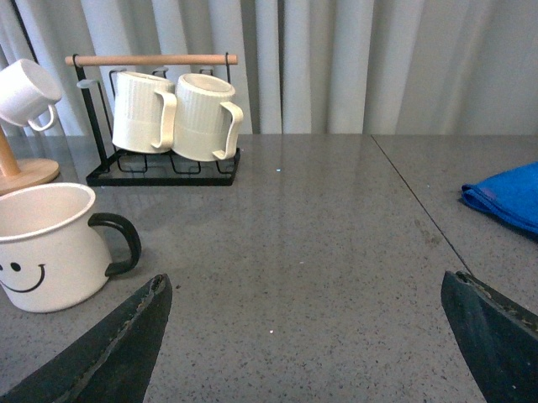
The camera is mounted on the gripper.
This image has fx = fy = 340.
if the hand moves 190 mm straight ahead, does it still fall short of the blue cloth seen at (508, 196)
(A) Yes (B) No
A
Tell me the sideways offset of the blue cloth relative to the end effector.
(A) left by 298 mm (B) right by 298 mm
B
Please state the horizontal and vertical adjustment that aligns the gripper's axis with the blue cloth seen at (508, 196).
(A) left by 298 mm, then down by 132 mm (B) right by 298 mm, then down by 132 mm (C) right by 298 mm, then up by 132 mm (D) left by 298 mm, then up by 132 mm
B
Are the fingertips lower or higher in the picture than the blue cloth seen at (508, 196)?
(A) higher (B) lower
B
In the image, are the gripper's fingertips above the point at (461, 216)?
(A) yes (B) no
B
